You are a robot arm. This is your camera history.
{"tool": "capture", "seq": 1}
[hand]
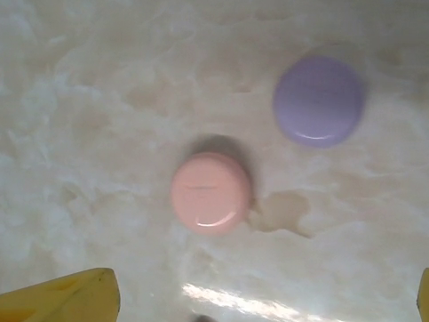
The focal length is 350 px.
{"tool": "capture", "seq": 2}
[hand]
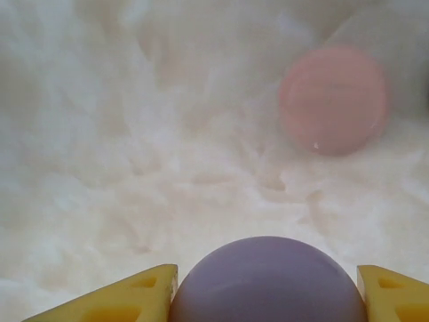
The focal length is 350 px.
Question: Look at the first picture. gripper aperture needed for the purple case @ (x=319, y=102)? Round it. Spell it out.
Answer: five centimetres

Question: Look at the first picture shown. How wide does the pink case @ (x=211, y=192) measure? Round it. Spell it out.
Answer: five centimetres

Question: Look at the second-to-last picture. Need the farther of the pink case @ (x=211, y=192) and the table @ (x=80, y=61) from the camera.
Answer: the table

